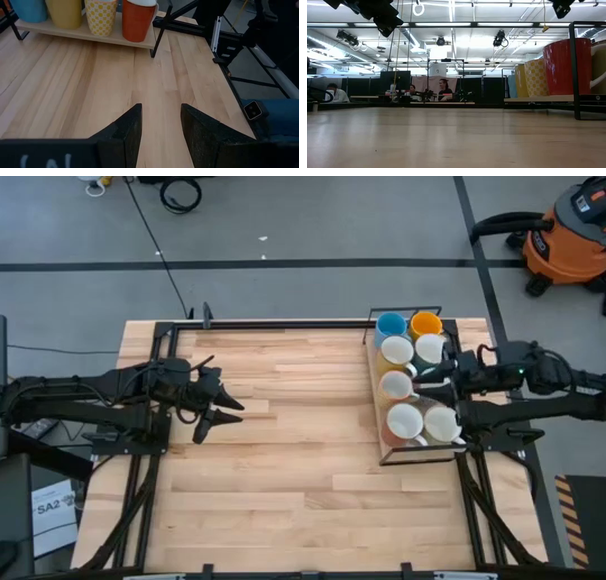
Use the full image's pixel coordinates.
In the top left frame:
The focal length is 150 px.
(1) For alignment with the red-orange mug at column 138, row 18, how should the TCP move across and up or down in its own frame?
Solution: left: 0.046 m, up: 0.086 m
(2) Lateral offset, tool tip to the yellow mug at column 65, row 11?
Solution: left: 0.242 m
(3) Is the yellow-patterned mug at column 101, row 16 to your left, gripper-wise? Yes or no?
Solution: yes
(4) What's the distance to the red-orange mug at column 138, row 18 from the camera position?
Solution: 0.411 m
